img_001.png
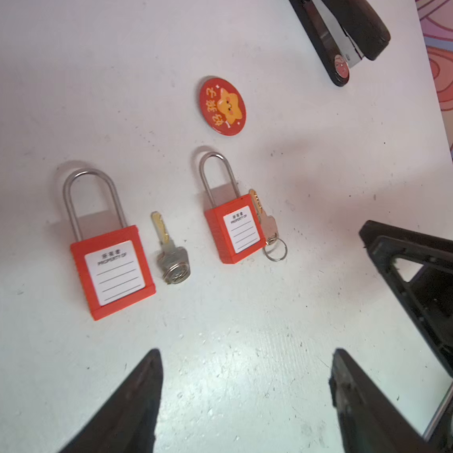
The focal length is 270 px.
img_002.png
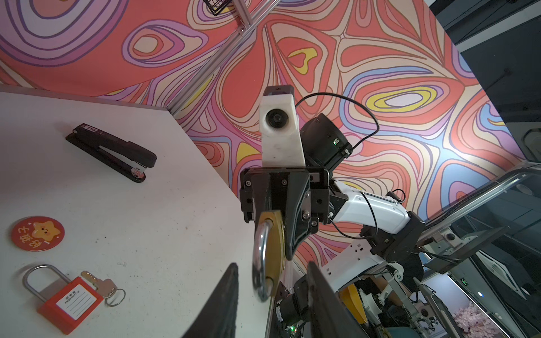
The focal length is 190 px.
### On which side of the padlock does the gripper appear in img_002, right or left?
right

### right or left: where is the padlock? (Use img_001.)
left

